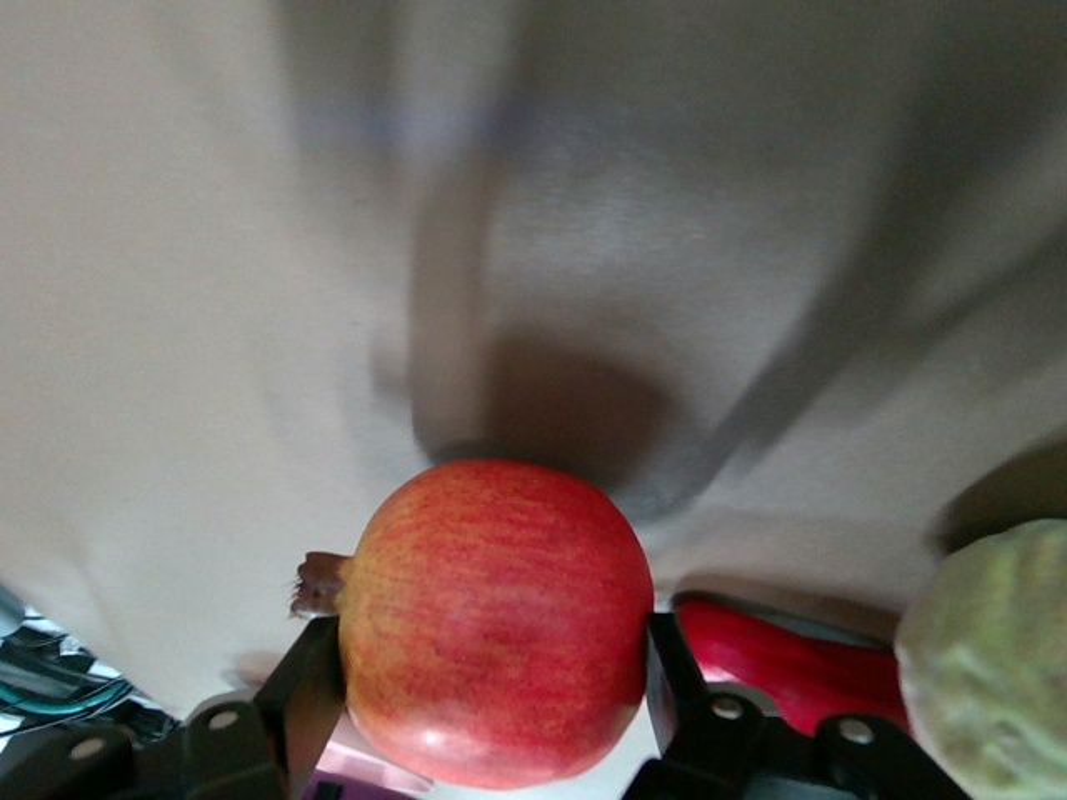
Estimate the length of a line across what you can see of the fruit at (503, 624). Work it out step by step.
Real size ~ 6.7 cm
Opposite edges: (340, 624), (644, 624)
Size in the image = 644 - 340 = 304 px
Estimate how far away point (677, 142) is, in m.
0.10
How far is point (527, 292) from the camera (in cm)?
13.0
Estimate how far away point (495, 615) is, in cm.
12.8
